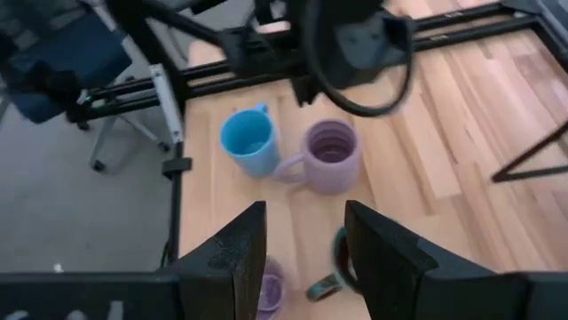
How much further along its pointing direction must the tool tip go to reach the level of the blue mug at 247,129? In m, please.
0.378 m

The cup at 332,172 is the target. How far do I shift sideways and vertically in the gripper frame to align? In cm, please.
right 6.1 cm / down 10.4 cm

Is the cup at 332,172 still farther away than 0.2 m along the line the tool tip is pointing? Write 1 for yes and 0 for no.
1

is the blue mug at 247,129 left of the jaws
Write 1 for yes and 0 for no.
1

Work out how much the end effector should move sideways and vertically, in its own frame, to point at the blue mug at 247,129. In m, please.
left 0.069 m / down 0.065 m

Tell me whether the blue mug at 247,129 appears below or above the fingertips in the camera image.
above

